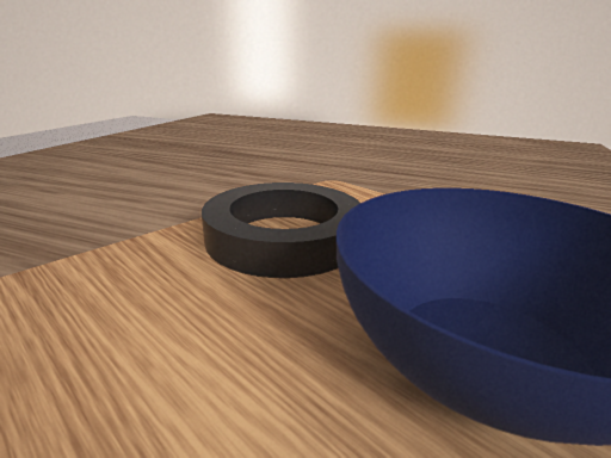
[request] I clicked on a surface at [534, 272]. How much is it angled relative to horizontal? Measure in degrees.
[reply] 53
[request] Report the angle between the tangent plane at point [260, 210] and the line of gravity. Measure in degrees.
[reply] 0
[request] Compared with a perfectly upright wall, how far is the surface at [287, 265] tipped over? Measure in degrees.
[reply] 0
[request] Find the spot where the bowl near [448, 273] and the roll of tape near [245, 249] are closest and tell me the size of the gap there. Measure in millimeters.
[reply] 35
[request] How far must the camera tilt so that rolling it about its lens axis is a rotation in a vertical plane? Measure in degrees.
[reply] 24
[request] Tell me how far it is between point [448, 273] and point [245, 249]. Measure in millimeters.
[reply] 115
